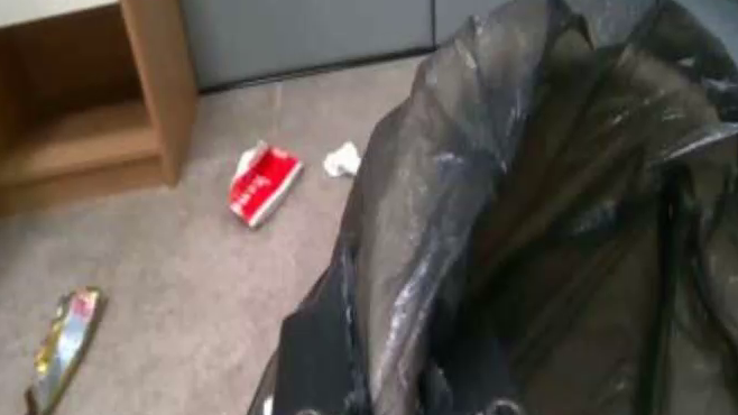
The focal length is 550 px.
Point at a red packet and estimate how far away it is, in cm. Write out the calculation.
Pixel: (268, 169)
Edge pixels: (236, 214), (282, 149)
Size in the image = sqrt((282 - 236)^2 + (214 - 149)^2) = 80 px
True size: about 14.6 cm
Depth = focal length * true size / size in the image = 550 * 14.6 / 80 = 100.4 cm
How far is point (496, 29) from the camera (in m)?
0.13
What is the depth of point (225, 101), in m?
1.30
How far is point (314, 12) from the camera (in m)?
1.27
